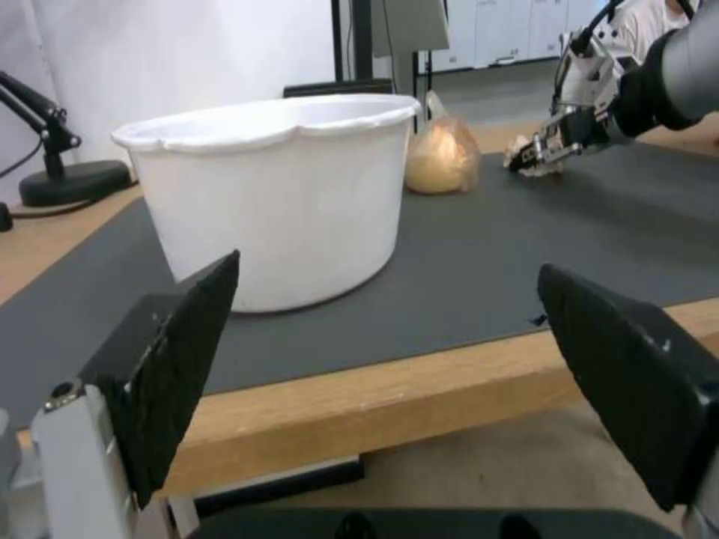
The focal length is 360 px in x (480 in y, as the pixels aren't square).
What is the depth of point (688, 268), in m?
0.249
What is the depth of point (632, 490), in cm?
100.5
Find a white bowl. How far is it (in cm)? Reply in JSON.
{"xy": [290, 182], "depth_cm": 19.8}
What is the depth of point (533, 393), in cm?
19.1
